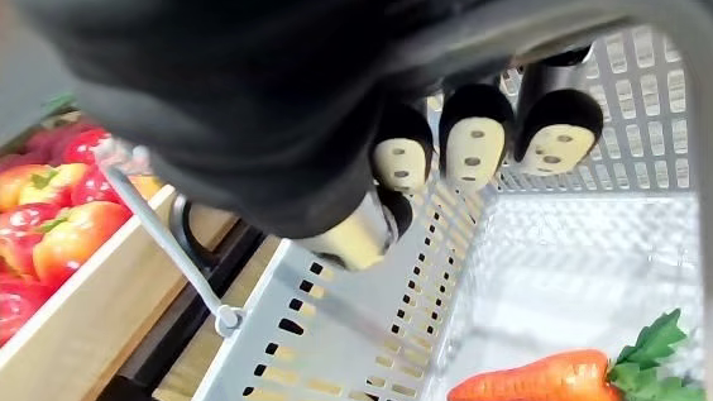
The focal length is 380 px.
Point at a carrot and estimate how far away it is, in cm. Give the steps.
Pixel: (569, 381)
Opposite edges: (467, 380), (607, 380)
Size in the image = 607 − 467 = 140 px
Real size ≈ 9.3 cm
Distance = focal length × real size ÷ size in the image = 380 × 9.3 ÷ 140 = 25.2 cm
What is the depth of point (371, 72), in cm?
6.2
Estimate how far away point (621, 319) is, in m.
0.257
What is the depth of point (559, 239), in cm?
31.2
